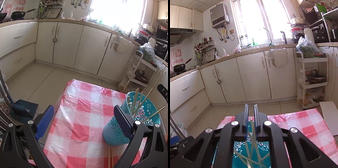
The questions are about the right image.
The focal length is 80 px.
Compare the white trolley located at (312, 80) with the spot at (272, 81): which one is closer to the camera?
white trolley located at (312, 80)
Compare the spot at (243, 126) with the spot at (191, 83): which one is closer to the camera?
spot at (243, 126)
Compare the spot at (232, 90) with the spot at (279, 123): which one is closer to the camera?
spot at (279, 123)
